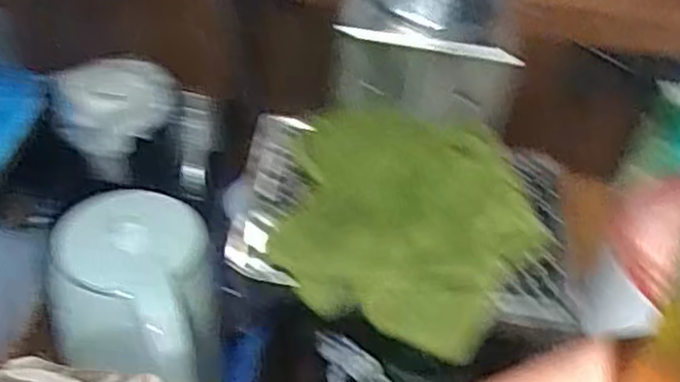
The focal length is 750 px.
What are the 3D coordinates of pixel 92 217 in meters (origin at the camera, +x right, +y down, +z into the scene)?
(-0.230, 0.024, 0.702)

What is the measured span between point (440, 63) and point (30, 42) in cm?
61.7

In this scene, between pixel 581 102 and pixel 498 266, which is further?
pixel 581 102

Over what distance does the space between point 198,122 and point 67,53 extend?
0.633 feet

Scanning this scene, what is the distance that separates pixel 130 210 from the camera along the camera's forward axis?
72.0 centimetres

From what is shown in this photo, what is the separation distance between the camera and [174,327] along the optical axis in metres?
0.65

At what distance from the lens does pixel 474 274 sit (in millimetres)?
500

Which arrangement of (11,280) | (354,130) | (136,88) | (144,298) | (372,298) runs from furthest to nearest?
(136,88), (11,280), (144,298), (354,130), (372,298)

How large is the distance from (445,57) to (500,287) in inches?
6.81

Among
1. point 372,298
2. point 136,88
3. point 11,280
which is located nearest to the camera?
point 372,298

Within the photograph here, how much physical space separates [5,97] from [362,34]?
542 millimetres

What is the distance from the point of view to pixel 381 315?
0.49 meters

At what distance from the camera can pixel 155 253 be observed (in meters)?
0.69

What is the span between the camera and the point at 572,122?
0.94 m

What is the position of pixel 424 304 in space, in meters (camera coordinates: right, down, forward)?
(0.055, 0.074, 0.492)

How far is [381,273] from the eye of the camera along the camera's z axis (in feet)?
1.62

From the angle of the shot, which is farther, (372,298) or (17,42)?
(17,42)

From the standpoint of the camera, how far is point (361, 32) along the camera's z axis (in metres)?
0.56

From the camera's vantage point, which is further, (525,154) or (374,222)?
(525,154)

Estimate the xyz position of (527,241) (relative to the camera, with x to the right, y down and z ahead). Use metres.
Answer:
(0.130, 0.035, 0.522)

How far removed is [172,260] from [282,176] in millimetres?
186

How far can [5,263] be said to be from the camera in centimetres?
74.5

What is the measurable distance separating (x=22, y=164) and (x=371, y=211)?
59.4cm
